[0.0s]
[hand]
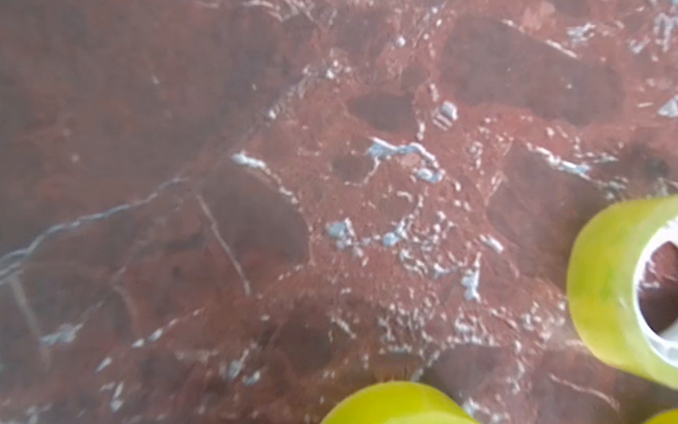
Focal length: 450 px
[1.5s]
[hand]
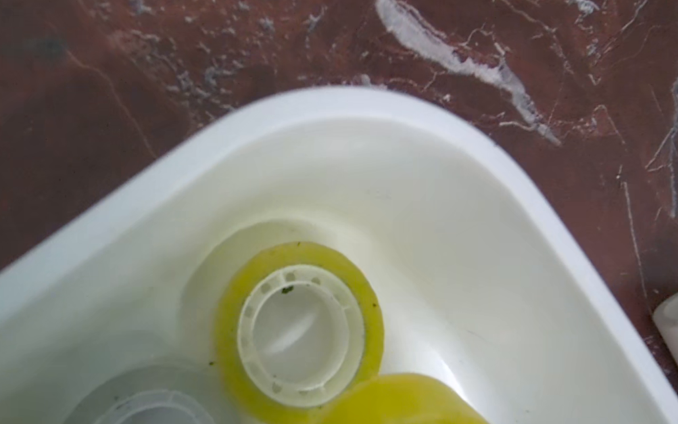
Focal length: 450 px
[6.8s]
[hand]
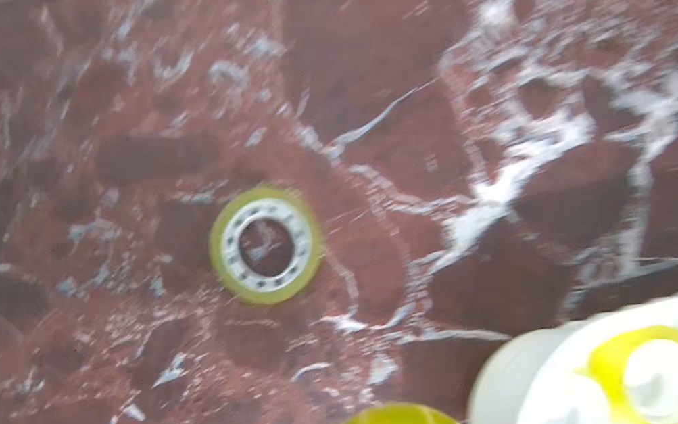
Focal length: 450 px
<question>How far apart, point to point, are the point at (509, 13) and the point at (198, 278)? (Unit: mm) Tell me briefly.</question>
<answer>That's roughly 197 mm.</answer>
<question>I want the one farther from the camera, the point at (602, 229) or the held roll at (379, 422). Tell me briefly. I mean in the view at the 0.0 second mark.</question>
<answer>the point at (602, 229)</answer>
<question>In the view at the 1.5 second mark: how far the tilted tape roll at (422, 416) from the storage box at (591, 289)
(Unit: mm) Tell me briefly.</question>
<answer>I get 44 mm.</answer>
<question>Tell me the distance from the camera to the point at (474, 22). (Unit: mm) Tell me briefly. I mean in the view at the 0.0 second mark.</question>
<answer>Roughly 125 mm.</answer>
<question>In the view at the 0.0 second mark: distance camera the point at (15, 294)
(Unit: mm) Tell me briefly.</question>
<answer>Around 99 mm.</answer>
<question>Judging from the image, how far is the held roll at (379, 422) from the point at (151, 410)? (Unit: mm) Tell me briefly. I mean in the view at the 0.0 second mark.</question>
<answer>I'd say 54 mm.</answer>
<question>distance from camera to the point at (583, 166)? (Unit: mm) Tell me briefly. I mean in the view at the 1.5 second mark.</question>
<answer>I'd estimate 189 mm.</answer>
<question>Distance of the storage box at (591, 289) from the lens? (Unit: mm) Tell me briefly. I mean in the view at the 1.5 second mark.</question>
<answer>98 mm from the camera.</answer>
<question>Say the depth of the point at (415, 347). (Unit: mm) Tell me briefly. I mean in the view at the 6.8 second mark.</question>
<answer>Depth: 207 mm.</answer>
